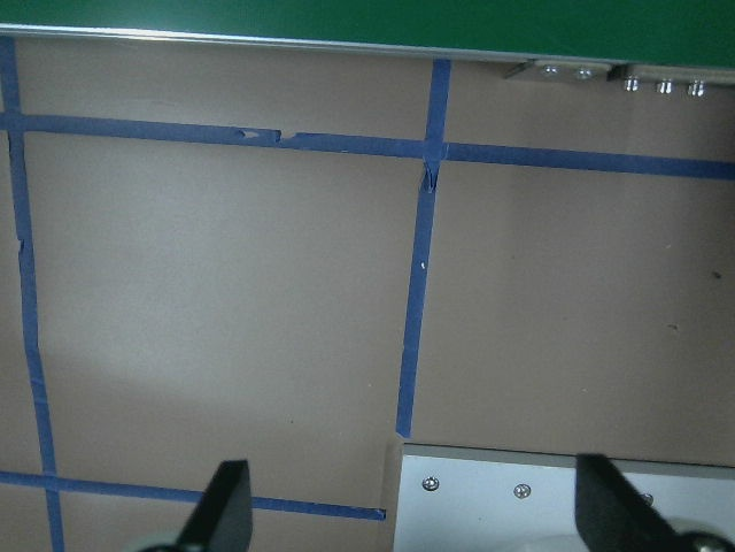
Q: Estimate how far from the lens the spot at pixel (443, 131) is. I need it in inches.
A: Roughly 11.9 inches from the viewpoint.
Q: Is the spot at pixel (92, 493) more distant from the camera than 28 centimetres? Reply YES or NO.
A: YES
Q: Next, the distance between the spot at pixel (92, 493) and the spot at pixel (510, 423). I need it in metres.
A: Estimated: 0.298 metres.
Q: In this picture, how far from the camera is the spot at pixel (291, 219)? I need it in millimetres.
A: 321 millimetres.
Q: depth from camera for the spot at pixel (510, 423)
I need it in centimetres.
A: It's 35.1 centimetres away.
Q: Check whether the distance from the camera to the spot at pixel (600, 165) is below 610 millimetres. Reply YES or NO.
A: YES
